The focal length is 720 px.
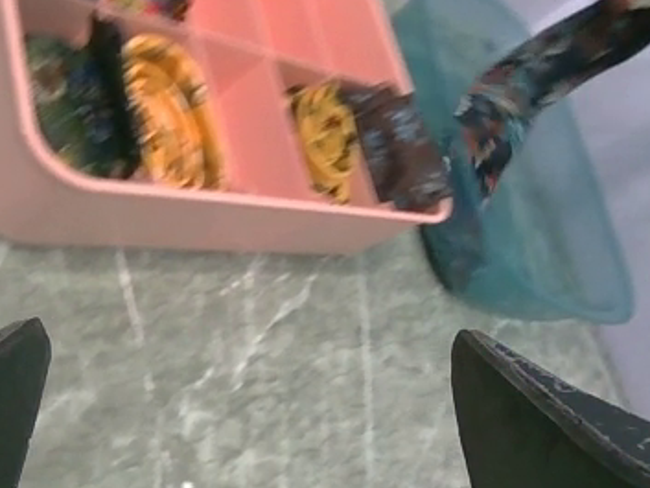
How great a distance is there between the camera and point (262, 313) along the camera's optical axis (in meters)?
0.46

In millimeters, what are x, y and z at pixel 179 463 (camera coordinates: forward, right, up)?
(368, -76, -114)

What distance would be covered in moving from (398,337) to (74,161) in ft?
1.03

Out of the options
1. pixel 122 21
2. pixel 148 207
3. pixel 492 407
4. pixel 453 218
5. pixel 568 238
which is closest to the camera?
pixel 492 407

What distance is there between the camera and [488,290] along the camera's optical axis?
0.60 meters

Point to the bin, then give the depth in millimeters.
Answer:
[553,273], 756 millimeters

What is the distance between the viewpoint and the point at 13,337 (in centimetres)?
13.0

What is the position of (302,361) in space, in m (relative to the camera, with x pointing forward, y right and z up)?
(0.464, -0.015, -0.076)

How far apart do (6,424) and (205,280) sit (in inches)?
12.16

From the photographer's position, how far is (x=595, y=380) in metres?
0.76

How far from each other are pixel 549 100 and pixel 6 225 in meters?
0.54

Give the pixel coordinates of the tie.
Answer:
(553,59)

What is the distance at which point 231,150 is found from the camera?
1.493 ft

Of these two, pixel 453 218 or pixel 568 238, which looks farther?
pixel 568 238

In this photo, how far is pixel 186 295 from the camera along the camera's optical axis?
0.42 metres

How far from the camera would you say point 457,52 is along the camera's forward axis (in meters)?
0.79

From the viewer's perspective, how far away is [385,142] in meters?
0.50

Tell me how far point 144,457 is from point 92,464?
1.14 inches

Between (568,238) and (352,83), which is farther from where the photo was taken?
(568,238)
